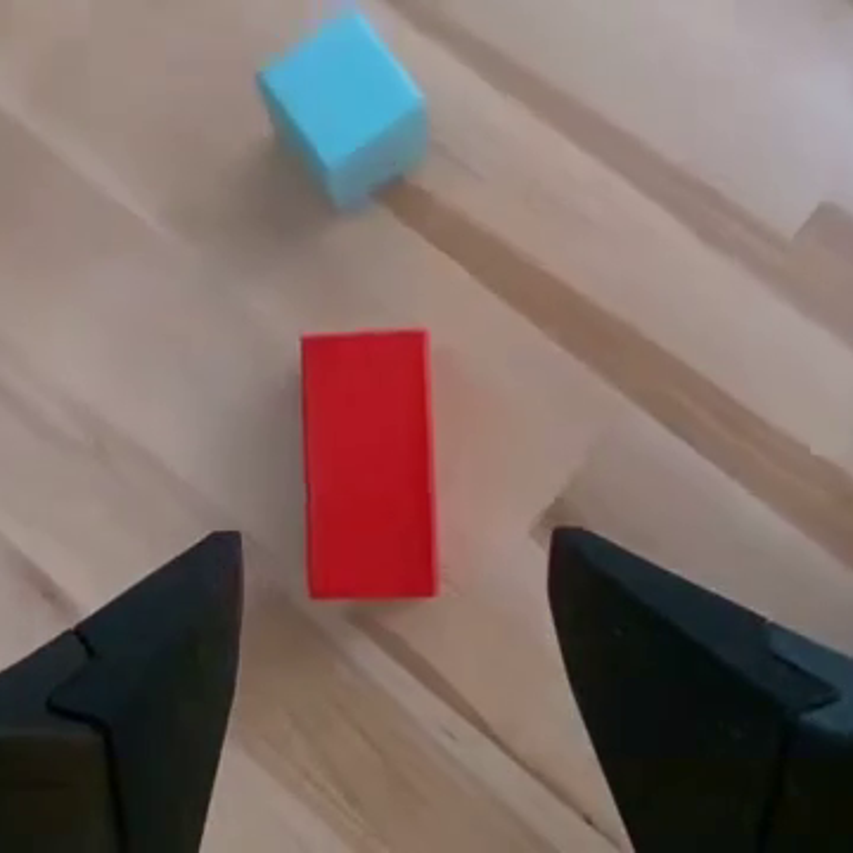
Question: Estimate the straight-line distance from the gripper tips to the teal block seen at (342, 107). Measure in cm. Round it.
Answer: 12 centimetres

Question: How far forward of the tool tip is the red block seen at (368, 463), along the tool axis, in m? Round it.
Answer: 0.06 metres

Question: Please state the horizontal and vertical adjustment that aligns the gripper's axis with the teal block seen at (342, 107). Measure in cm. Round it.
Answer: 1 centimetre to the left, 6 centimetres up

